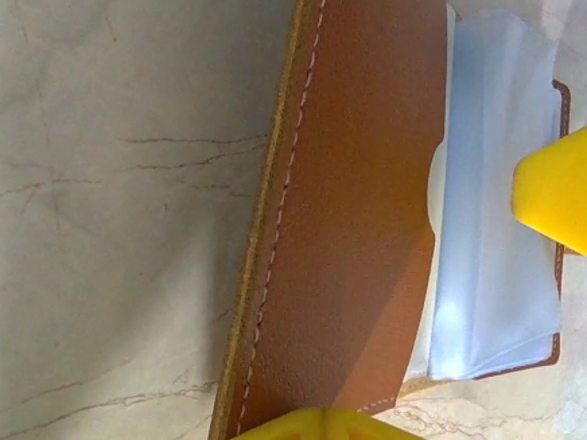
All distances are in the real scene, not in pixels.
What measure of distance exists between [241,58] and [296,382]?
0.06m

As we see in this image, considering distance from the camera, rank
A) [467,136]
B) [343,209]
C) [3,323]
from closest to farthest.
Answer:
[3,323] → [343,209] → [467,136]

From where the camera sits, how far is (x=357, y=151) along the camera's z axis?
97 millimetres

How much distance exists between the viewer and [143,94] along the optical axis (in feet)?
0.29

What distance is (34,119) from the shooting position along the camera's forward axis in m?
0.08

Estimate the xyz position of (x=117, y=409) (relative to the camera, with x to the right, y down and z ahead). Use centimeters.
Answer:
(-2.8, 3.0, 8.5)

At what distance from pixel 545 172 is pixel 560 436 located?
151 mm

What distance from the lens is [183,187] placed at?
3.66 inches

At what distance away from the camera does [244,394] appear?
79mm

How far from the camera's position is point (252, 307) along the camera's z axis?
7.9 centimetres

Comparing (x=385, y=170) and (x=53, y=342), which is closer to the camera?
(x=53, y=342)

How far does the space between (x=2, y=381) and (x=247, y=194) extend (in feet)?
0.17

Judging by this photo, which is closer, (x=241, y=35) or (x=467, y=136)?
(x=241, y=35)

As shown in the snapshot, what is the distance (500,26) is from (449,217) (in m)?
0.05

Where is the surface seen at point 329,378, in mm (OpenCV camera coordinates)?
(7, 29, 95)

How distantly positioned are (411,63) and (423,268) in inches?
1.81

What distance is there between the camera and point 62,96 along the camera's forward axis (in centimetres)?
7.9

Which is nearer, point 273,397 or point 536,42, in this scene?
point 273,397

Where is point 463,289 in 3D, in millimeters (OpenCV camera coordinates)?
(41, 17, 126)

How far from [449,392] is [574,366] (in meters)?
0.10

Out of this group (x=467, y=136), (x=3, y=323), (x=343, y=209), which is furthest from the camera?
(x=467, y=136)

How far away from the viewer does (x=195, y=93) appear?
0.309 feet

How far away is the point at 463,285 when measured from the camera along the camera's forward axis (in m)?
0.13
